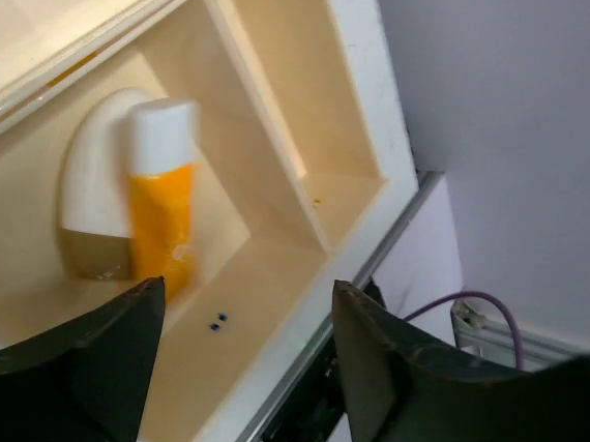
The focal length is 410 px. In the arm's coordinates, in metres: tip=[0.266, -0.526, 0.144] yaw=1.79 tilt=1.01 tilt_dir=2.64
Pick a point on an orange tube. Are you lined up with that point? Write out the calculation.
Orange tube: pixel (160, 212)
Where the gripper would land, going straight down: (141, 256)
Error right in the picture ≈ 0.001 m
Error up in the picture ≈ 0.023 m
Picture right, in the arm's axes = (cos(yaw), sin(yaw)) = (cos(1.79), sin(1.79)) = (-0.217, 0.976)
Picture up, in the arm's axes = (-sin(yaw), cos(yaw)) = (-0.976, -0.217)
Move = error right × picture right + error up × picture up = 0.001 × (-0.217, 0.976) + 0.023 × (-0.976, -0.217) = (-0.023, -0.004) m
New position = tip + move = (0.266, -0.526) + (-0.023, -0.004) = (0.243, -0.530) m
Distance to move = √((-0.023)² + (-0.004)²) = 0.023 m
Lined up (within 0.02 m)? 0.023 ≥ 0.02, so no
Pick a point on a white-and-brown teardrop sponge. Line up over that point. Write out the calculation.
White-and-brown teardrop sponge: pixel (90, 202)
Where the gripper would land, going straight down: (141, 256)
Error right in the picture ≈ -0.018 m
Error up in the picture ≈ 0.028 m
Picture right, in the arm's axes = (cos(yaw), sin(yaw)) = (cos(1.79), sin(1.79)) = (-0.217, 0.976)
Picture up, in the arm's axes = (-sin(yaw), cos(yaw)) = (-0.976, -0.217)
Move = error right × picture right + error up × picture up = -0.018 × (-0.217, 0.976) + 0.028 × (-0.976, -0.217) = (-0.023, -0.024) m
New position = tip + move = (0.266, -0.526) + (-0.023, -0.024) = (0.243, -0.550) m
Distance to move = √((-0.023)² + (-0.024)²) = 0.033 m
Lined up to begin with (within 0.02 m)? 0.033 ≥ 0.02, so no
